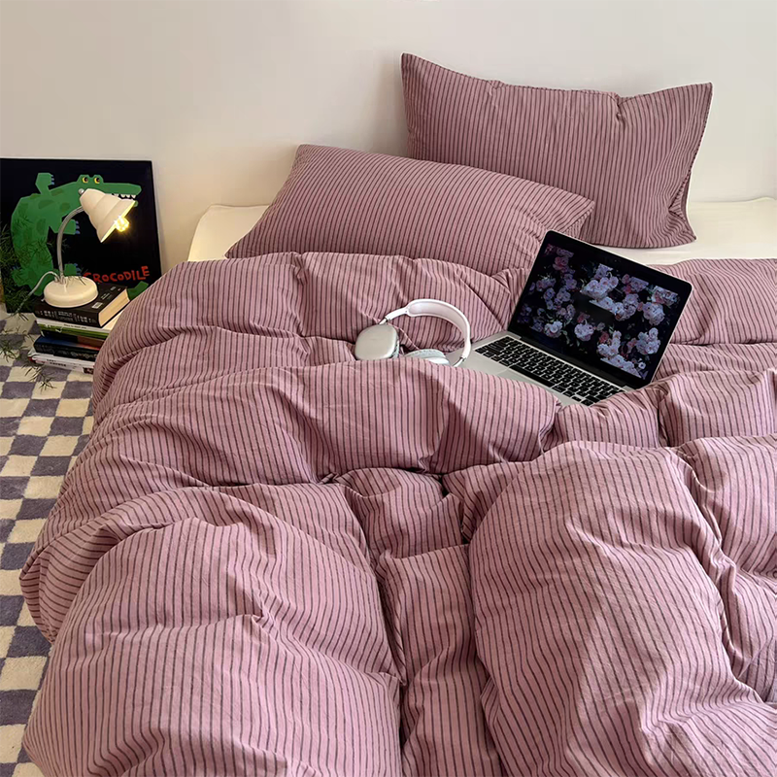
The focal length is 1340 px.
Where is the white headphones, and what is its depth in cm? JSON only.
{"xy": [389, 336], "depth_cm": 221.6}
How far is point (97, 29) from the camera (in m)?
2.750
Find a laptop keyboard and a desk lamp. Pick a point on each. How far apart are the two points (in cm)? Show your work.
Laptop keyboard: at (548, 370), depth ≈ 226.7 cm
Desk lamp: at (104, 226), depth ≈ 269.6 cm
Gap in the image plane ≈ 89.0 cm
Depth gap = 269.6 - 226.7 = 42.9 cm
Total distance = √(gap in the image plane² + depth gap²) = √(89.0² + 42.9²) = 98.8 cm
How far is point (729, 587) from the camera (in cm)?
168.5
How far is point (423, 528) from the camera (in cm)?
184.7
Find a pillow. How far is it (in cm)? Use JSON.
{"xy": [410, 210], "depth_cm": 254.4}
